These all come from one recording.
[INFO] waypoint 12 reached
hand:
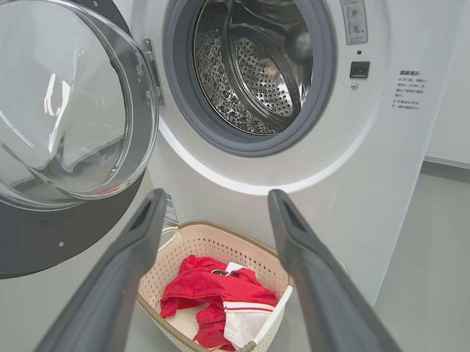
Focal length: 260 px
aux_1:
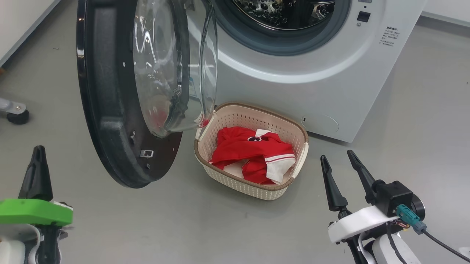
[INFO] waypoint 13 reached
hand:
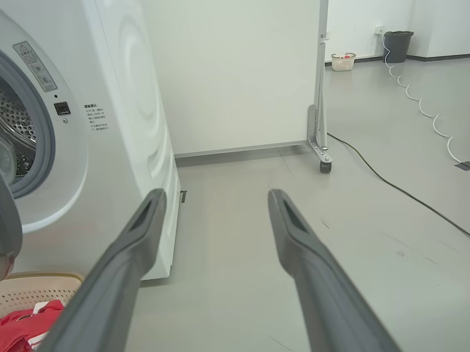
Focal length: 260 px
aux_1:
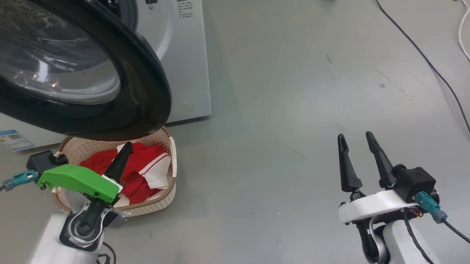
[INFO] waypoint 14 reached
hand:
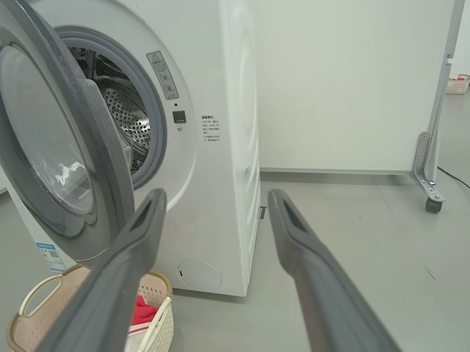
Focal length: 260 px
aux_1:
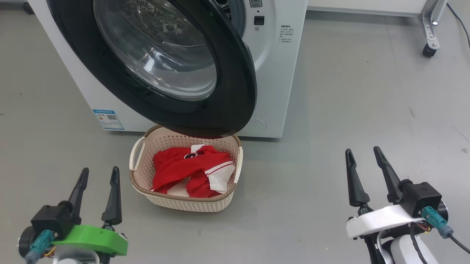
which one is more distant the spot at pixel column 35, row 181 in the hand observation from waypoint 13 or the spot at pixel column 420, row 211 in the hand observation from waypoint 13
the spot at pixel column 420, row 211 in the hand observation from waypoint 13
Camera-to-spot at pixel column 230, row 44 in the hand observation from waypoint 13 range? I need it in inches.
37.3 in
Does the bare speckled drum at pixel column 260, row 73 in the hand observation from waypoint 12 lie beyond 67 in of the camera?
no
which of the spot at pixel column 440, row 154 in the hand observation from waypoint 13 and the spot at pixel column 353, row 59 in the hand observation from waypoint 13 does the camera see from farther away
the spot at pixel column 353, row 59 in the hand observation from waypoint 13
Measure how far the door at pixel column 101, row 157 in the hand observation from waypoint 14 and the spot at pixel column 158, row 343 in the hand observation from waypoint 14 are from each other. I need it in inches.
14.6 in
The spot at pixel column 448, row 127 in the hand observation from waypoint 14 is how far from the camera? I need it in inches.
67.5 in
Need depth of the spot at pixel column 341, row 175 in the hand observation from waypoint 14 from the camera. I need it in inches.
47.8 in
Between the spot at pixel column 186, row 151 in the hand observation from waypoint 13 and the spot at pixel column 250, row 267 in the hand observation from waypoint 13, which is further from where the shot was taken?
the spot at pixel column 186, row 151 in the hand observation from waypoint 13
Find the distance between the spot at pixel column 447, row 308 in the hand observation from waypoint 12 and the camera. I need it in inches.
21.1 in
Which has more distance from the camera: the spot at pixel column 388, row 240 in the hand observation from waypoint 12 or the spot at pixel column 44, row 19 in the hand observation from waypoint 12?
the spot at pixel column 388, row 240 in the hand observation from waypoint 12
